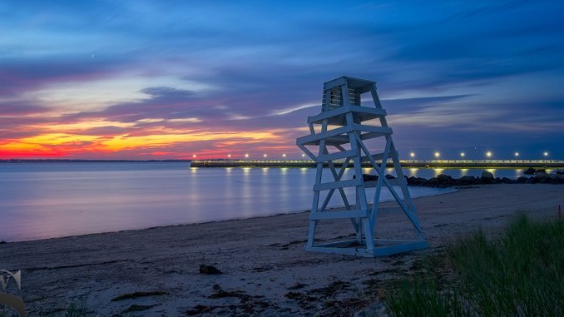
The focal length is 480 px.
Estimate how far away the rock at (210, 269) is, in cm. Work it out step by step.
Opposite edges: (198, 269), (222, 271)
Actual span ≈ 41.0 cm
Apparent span = √((222 - 198)² + (271 - 269)²) = 24 px
Distance from the camera = focal length · actual span / apparent span = 480 · 41.0 / 24 = 820.0 cm
